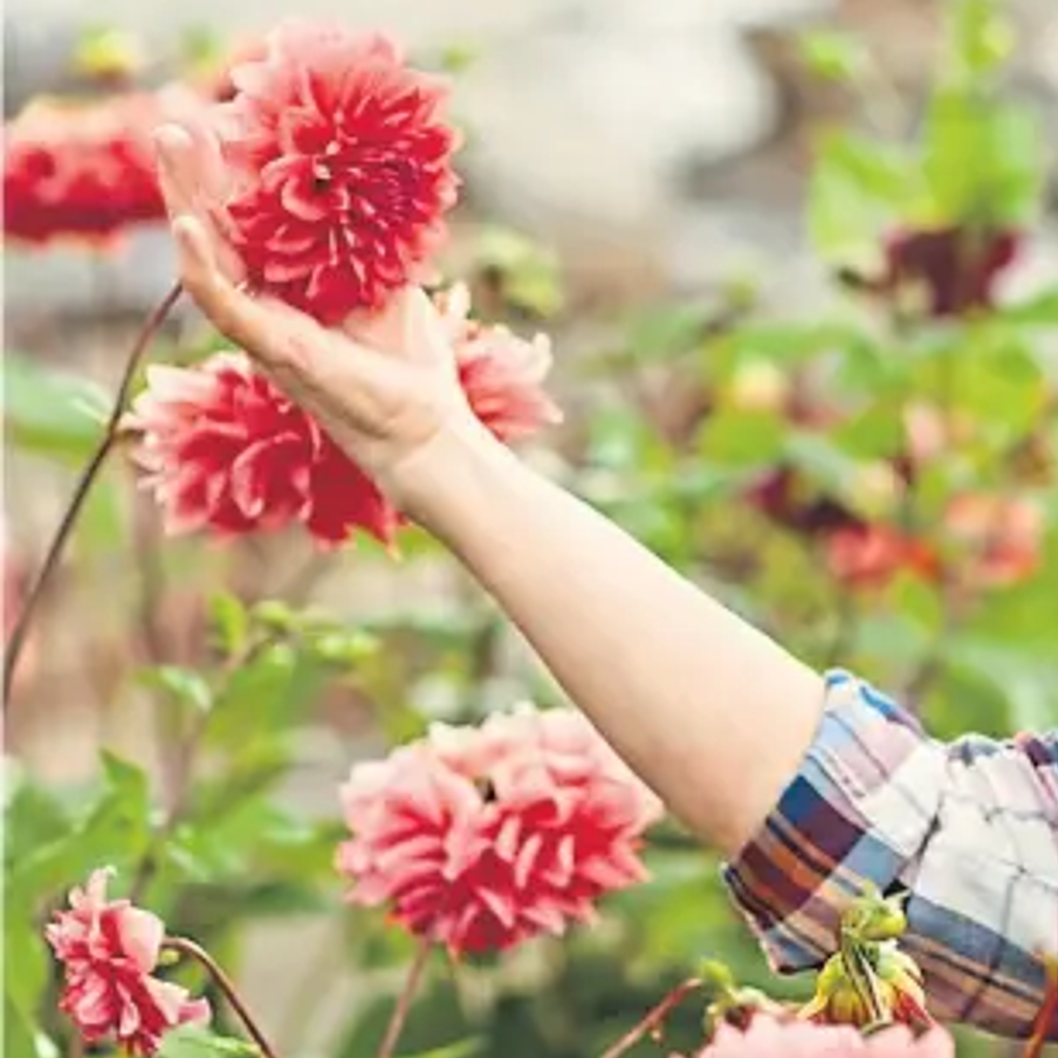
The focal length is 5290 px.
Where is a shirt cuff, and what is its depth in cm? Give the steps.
Position in the image: (829, 826)
Edge pixels: (771, 963), (884, 695)
Size in pixels = sqrt((884 - 771)**2 + (963 - 695)**2) = 291 px
Physical size ~ 11.6 cm
Depth = focal length * physical size / size in pixels = 5290 * 11.6 / 291 = 210.9 cm
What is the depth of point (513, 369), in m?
2.12
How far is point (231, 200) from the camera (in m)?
2.02
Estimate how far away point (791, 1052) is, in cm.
172.9
